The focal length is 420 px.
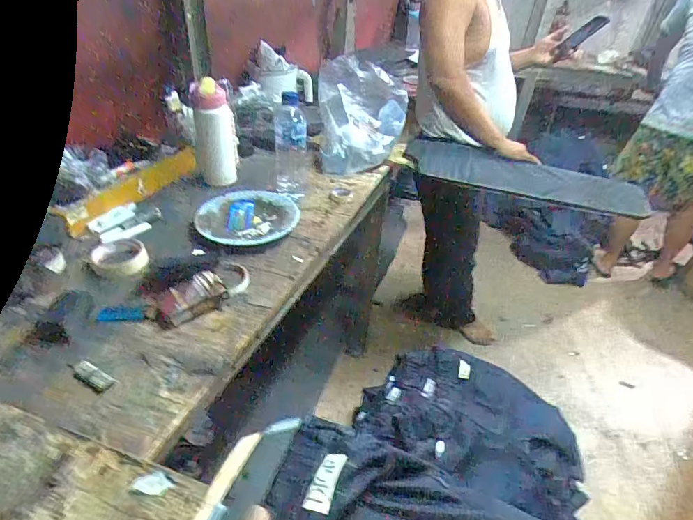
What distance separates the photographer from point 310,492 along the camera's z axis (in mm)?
348

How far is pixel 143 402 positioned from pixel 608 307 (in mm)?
2233

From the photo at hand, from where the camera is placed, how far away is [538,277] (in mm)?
2424

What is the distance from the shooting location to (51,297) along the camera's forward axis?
61.1 cm

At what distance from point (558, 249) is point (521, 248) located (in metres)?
0.22

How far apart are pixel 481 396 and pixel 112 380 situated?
81.1cm

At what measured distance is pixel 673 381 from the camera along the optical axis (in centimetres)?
170.7

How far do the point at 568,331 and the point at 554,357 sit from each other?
0.20 m

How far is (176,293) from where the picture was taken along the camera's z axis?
62.1 centimetres

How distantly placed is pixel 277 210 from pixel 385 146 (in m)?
0.36

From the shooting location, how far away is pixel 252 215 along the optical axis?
2.723 feet

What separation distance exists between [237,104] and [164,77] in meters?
0.28

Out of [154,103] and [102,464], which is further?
[154,103]

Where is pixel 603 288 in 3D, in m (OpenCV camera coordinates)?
(1.359, 0.149, 2.195)

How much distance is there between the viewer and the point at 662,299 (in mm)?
2172

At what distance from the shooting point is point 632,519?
1199mm

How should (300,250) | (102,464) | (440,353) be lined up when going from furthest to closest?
(440,353), (300,250), (102,464)

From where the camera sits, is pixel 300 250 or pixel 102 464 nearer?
pixel 102 464

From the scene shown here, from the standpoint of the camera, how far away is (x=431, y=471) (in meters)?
0.89

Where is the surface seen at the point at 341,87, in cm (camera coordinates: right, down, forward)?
(-1.1, -40.5, 97.4)

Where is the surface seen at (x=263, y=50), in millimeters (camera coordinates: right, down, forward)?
(-268, -680, 1349)

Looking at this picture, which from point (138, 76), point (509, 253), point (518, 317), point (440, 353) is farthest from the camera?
point (509, 253)
